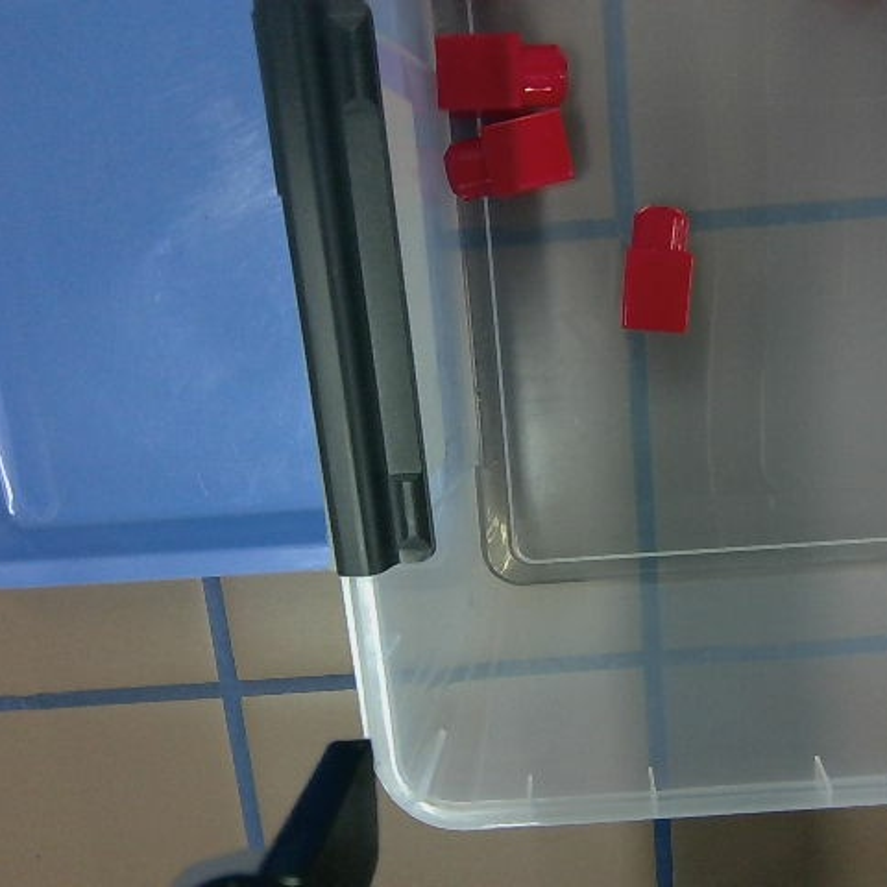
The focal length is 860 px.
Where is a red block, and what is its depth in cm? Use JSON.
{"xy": [488, 72], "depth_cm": 39.2}
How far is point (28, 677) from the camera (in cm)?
49.9
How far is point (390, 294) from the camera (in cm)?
27.3
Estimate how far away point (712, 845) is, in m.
0.518
